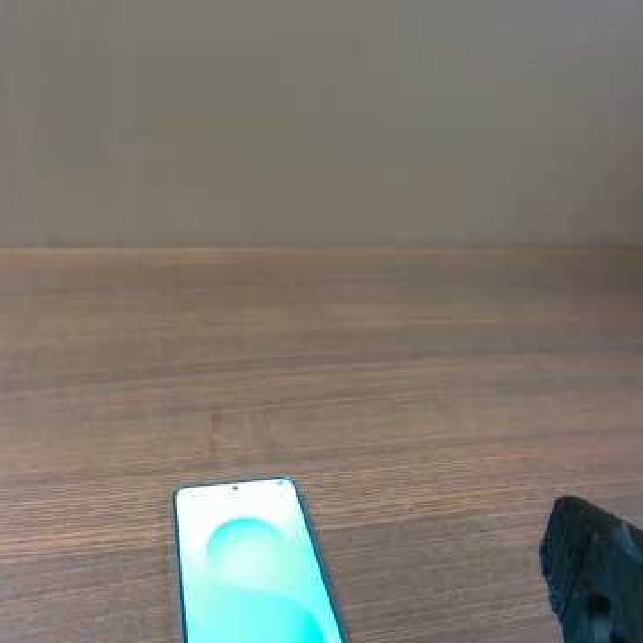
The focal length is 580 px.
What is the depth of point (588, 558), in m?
0.082
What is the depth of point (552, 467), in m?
0.371
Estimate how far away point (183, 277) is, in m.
0.559
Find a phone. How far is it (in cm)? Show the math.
Pixel: (256, 599)
Edge pixels: (178, 570), (319, 559)
Span in the image = √((319 − 178)² + (570 − 559)²) = 141 px
Actual span ≈ 6.9 cm
Depth = focal length × actual span ÷ span in the image = 580 × 6.9 ÷ 141 = 28.4 cm
